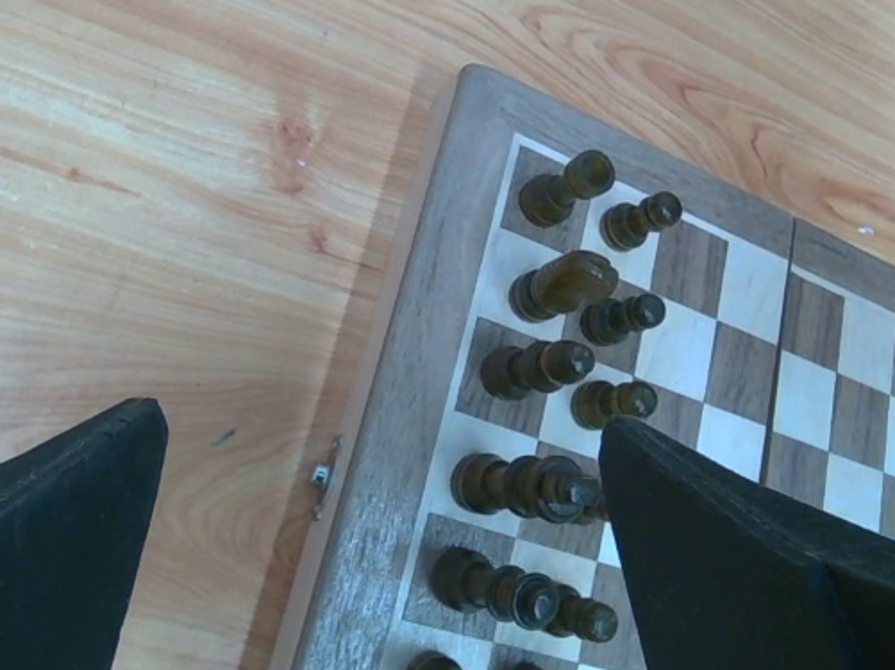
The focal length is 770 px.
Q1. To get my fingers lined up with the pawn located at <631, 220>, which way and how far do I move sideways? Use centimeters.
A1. Right by 8.0 cm.

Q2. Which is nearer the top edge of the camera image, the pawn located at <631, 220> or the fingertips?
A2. The pawn located at <631, 220>.

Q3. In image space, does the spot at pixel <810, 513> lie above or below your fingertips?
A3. Below.

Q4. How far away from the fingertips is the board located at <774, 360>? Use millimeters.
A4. 191 mm.

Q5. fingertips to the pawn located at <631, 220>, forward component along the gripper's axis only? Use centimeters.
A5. 10.6 cm.

